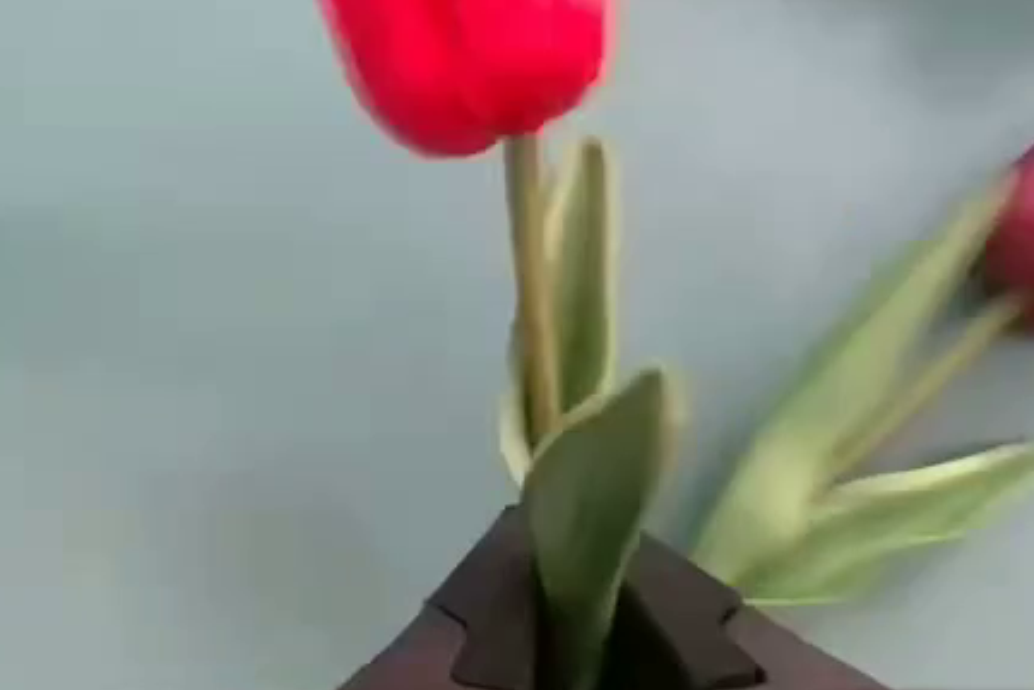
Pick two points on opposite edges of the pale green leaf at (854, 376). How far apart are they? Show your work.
Actual size ≈ 1.7 cm
Edges: (815, 352), (885, 395)
Size in the image = √((885 - 815)² + (395 - 352)²) = 82 px
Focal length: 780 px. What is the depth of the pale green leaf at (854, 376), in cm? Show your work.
Depth = focal length × actual size / size in the image = 780 × 1.7 / 82 = 16.2 cm
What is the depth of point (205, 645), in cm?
16.7
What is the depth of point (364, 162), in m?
0.174
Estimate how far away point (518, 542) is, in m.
0.089
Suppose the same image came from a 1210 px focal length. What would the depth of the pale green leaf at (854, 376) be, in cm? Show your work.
Depth = focal length × actual size / size in the image = 1210 × 1.7 / 82 = 25.1 cm
